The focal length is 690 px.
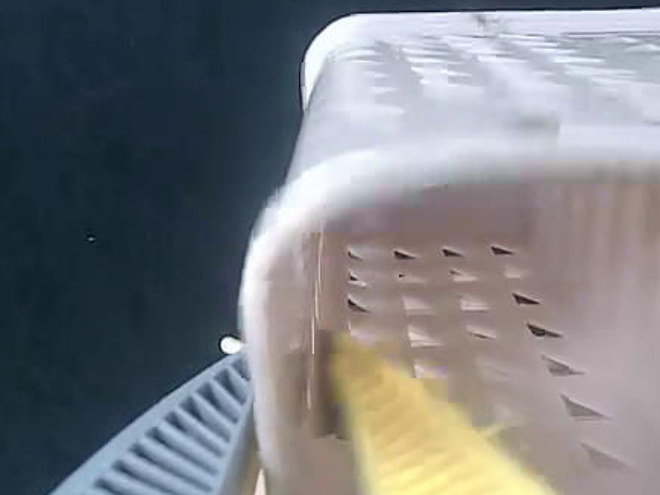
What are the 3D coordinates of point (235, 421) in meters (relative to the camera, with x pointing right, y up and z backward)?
(-0.014, -0.027, -0.107)

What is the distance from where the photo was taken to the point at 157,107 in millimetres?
246

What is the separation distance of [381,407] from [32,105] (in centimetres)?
19.3

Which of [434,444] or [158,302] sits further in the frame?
[158,302]

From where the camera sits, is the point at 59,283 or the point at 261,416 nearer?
the point at 261,416

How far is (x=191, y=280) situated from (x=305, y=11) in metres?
0.104

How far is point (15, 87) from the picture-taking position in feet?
0.811

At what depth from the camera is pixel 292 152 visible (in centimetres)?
24.5

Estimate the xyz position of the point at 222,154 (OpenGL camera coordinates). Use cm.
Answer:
(-3.8, 3.3, -24.7)

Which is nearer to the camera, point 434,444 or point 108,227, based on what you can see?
point 434,444

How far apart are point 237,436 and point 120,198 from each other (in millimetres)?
167

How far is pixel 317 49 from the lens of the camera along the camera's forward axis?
0.789 feet

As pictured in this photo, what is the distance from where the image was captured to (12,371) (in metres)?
0.256

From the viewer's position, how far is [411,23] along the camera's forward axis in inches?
9.54

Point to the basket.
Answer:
(542,151)

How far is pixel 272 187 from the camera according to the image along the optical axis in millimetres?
249

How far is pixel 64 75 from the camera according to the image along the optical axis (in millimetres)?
246

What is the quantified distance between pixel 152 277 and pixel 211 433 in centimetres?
15.9
